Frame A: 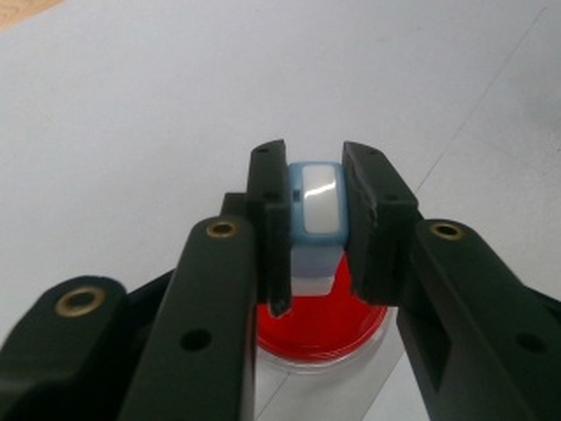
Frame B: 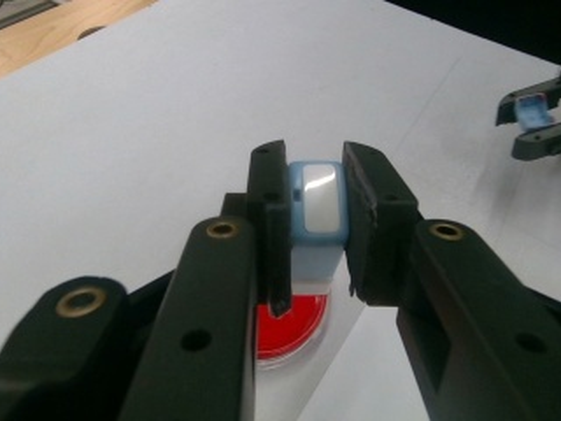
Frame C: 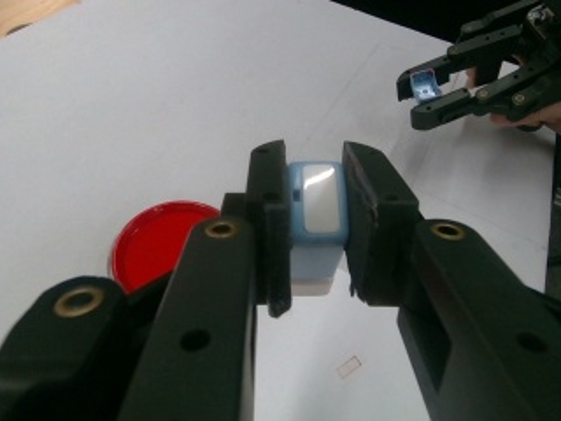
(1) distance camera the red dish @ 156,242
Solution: Around 22.9 cm.
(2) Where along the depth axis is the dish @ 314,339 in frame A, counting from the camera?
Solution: It's about 15.6 cm away.
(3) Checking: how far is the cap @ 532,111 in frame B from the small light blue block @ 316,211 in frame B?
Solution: ~21.8 cm
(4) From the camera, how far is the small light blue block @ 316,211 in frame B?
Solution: About 10.1 cm from the camera.
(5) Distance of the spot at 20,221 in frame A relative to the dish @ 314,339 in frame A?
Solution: That's roughly 15.7 cm.
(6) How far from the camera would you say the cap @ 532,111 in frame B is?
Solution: That's 24.1 cm.
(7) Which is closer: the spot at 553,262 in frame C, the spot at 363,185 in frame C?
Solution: That would be the spot at 363,185 in frame C.
